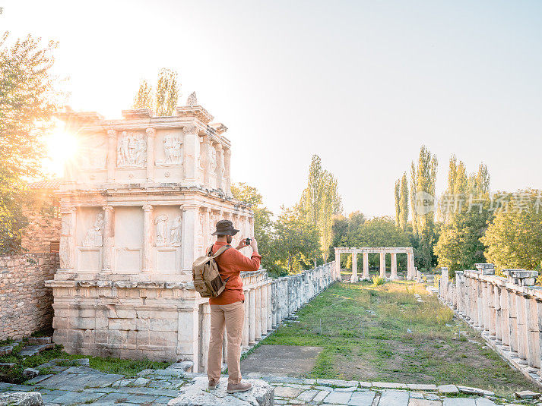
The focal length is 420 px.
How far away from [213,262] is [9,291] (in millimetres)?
8183

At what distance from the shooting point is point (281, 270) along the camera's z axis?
28.2 metres

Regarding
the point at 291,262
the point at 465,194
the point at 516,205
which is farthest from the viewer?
the point at 465,194

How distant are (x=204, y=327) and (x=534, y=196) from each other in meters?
20.2

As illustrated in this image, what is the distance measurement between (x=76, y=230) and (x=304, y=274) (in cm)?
1646

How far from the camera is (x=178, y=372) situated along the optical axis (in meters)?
9.02

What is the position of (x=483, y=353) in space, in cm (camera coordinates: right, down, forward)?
(666, 473, 1305)

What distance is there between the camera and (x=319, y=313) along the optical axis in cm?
2169

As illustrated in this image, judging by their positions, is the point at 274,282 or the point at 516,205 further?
the point at 516,205

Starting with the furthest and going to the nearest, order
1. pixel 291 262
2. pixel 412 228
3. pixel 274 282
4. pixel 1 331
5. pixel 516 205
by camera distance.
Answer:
pixel 412 228 > pixel 291 262 > pixel 516 205 > pixel 274 282 > pixel 1 331

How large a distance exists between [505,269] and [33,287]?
13.2m

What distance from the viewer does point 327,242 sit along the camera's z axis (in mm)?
39967

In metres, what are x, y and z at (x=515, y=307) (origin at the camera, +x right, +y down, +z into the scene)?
(7.11, 3.06, 12.10)

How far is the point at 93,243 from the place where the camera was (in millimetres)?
11351

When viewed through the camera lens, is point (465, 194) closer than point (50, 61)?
No

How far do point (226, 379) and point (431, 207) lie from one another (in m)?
41.4

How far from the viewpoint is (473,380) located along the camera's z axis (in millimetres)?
9994

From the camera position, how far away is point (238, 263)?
5.16 metres

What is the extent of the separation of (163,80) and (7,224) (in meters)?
10.6

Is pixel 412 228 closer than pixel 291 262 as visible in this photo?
No

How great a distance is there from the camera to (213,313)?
17.3 feet

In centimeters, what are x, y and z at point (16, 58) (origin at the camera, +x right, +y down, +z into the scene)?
(-626, -355, 1044)

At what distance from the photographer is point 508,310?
491 inches
